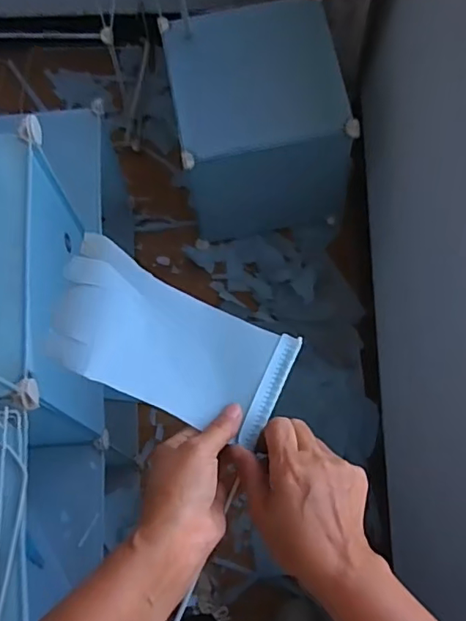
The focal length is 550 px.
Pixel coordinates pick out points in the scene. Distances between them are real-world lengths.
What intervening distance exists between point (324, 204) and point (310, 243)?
104 mm

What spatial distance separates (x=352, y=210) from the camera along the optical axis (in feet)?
4.828

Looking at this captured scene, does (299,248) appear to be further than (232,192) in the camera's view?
Yes

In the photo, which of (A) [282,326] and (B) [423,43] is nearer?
(B) [423,43]

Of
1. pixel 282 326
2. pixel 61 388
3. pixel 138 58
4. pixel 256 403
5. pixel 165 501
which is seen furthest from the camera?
pixel 138 58

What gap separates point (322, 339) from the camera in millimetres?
1415

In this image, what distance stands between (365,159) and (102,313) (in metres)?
1.191

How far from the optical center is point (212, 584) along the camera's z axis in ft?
3.812

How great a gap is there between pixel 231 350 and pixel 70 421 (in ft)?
1.915

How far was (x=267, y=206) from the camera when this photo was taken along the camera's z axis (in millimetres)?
1409

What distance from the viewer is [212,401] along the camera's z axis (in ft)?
1.331

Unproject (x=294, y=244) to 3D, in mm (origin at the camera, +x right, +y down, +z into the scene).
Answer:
(168, -170, 1510)

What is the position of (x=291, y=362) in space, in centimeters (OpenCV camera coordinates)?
(4.5, 4.2, 42.1)

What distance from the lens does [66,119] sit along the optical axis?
1.151m

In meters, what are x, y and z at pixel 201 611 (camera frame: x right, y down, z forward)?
(-0.069, 0.651, 1.101)

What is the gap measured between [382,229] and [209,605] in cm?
93.3

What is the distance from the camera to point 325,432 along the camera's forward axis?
4.249 feet

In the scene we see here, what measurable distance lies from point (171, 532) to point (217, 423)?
0.091 m

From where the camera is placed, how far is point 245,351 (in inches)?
16.52

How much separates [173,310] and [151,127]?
134.1cm

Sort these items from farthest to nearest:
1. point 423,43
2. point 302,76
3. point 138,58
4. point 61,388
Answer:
point 138,58 → point 302,76 → point 423,43 → point 61,388

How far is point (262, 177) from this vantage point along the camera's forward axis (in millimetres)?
1332
